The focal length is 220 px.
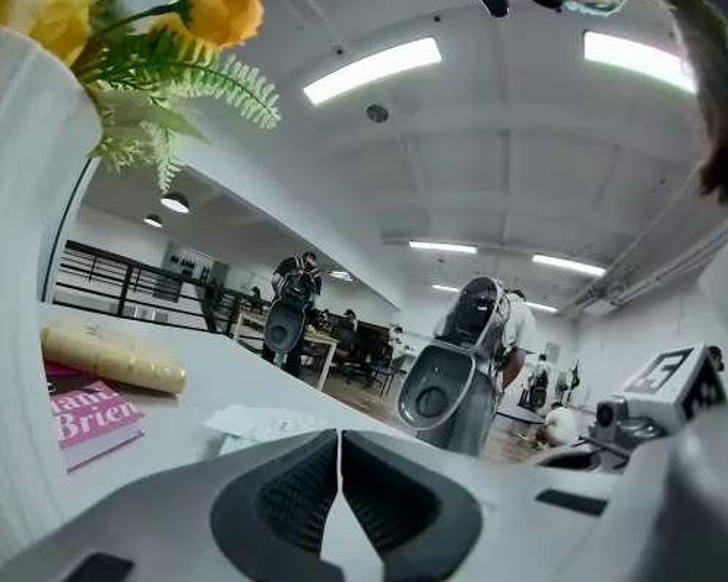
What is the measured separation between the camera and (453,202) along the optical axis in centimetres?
389.1

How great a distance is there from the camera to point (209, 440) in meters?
0.198

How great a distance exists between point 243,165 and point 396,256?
4113mm

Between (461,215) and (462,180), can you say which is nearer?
(462,180)

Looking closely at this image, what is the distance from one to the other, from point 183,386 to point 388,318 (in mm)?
5228

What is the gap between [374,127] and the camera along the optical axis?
9.320 feet

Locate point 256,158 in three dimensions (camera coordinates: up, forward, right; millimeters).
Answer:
(1778, 2524, -1343)

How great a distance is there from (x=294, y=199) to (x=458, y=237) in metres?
3.525

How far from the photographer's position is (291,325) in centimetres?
175.8

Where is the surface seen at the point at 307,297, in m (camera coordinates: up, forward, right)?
(-0.052, 1.897, -0.492)

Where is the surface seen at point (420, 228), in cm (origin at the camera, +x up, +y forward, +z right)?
(139.7, 492.3, 125.9)

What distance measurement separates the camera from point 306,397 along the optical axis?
0.480m

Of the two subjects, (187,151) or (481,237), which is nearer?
(187,151)

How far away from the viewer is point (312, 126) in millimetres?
2947

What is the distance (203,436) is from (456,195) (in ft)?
14.374

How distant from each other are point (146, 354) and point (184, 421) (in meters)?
0.126

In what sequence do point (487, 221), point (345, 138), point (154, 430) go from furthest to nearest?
1. point (487, 221)
2. point (345, 138)
3. point (154, 430)

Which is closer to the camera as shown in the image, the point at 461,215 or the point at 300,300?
the point at 300,300

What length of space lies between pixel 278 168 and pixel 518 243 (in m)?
4.694

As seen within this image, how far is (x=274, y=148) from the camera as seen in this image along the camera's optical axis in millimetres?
2689

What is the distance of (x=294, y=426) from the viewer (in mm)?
229

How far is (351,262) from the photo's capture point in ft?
15.286

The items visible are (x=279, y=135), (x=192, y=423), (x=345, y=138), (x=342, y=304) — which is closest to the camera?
(x=192, y=423)
